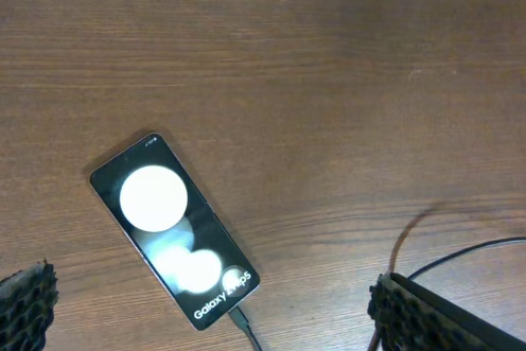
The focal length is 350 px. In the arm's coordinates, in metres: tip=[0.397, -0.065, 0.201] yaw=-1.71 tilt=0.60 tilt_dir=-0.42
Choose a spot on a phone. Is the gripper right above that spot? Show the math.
Phone: at (143, 186)
Going straight down, the gripper lands at: (174, 234)
Offset right in the picture ≈ -0.027 m
Offset up in the picture ≈ 0.040 m
Picture right, in the arm's axes = (cos(yaw), sin(yaw)) = (cos(-1.71), sin(-1.71)) = (-0.139, -0.990)
Picture up, in the arm's axes = (-sin(yaw), cos(yaw)) = (0.990, -0.139)
Move = offset right * picture right + offset up * picture up = -0.027 * (-0.139, -0.990) + 0.040 * (0.990, -0.139) = (0.043, 0.021) m
New position = tip + move = (0.397, -0.065) + (0.043, 0.021) = (0.440, -0.044) m
Length of the move = sqrt(0.043^2 + 0.021^2) = 0.048 m
Lined up (within 0.02 m)? 0.048 >= 0.02, so no
